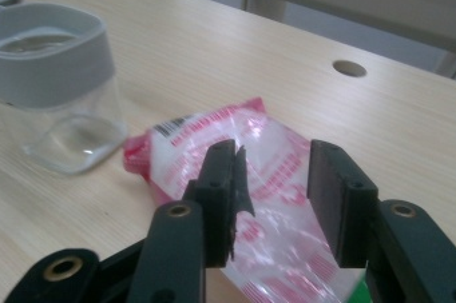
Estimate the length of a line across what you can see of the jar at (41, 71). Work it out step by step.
Actual size ≈ 12.6 cm
Endpoints: (25, 5), (66, 172)
Size in the image = √((66 − 25)² + (172 − 5)²) = 172 px
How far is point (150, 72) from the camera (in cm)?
35.8
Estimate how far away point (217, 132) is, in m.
0.206
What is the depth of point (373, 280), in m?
0.068
